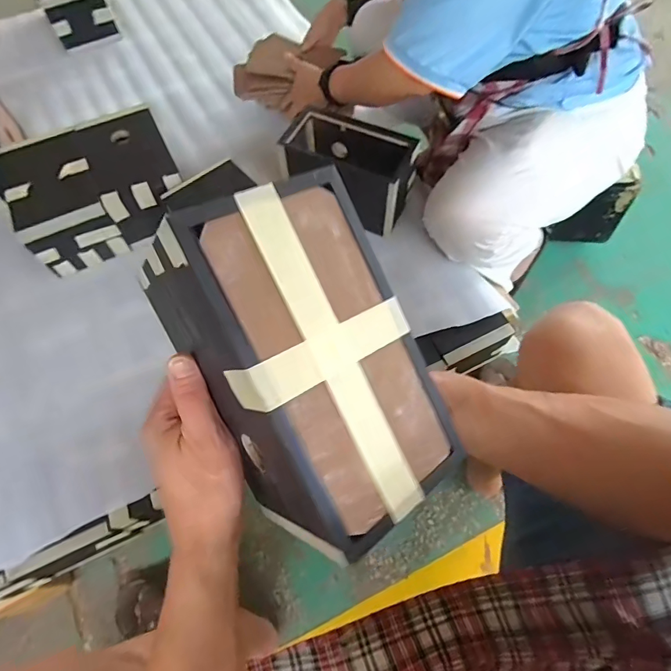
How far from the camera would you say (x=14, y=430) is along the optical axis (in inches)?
24.98

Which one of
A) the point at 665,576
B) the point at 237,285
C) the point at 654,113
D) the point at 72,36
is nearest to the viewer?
the point at 237,285

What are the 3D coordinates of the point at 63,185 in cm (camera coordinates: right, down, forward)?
(-46.4, -25.6, 74.0)

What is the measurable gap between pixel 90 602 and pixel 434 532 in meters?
0.646

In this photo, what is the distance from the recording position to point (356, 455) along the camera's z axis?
0.254 meters

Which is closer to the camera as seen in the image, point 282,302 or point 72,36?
point 282,302

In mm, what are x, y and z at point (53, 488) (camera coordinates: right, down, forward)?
(-395, 215, 609)

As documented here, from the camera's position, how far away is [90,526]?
0.601 metres

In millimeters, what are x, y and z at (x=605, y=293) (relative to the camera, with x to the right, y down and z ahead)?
(738, -115, 1151)

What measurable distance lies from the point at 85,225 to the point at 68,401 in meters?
0.295

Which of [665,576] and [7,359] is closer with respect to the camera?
[665,576]

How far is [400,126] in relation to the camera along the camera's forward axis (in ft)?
3.457

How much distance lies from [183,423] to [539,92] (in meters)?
0.759

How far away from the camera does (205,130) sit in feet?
3.164

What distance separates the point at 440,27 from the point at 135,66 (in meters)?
0.832

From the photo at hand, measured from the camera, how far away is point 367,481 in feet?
0.838

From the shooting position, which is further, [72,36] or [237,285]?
[72,36]

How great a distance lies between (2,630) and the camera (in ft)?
2.600

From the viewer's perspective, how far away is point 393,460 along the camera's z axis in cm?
26.3

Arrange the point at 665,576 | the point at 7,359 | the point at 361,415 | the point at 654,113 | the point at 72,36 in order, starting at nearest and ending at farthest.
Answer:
the point at 361,415
the point at 665,576
the point at 7,359
the point at 72,36
the point at 654,113

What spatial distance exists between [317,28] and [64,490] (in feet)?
3.345

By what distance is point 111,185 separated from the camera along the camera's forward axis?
75.5cm

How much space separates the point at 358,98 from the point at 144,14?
2.701 feet
